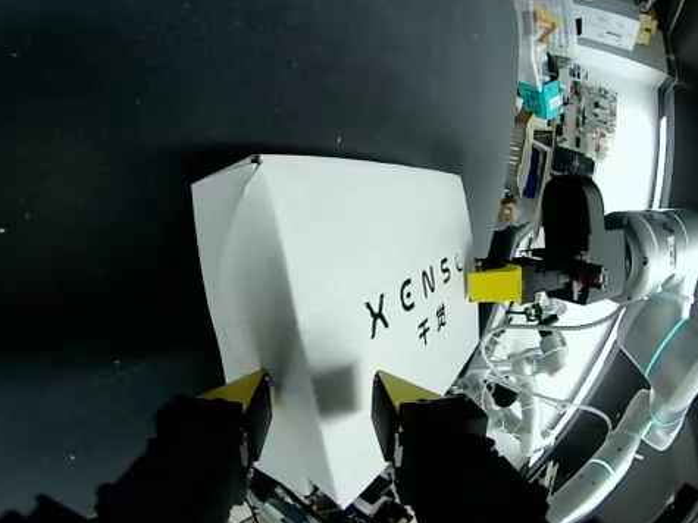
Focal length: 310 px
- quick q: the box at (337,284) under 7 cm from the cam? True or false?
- false
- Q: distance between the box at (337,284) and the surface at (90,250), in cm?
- about 9 cm
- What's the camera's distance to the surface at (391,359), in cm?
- about 13 cm
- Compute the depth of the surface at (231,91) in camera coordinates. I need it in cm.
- about 11 cm
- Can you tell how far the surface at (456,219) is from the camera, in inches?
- about 8 in
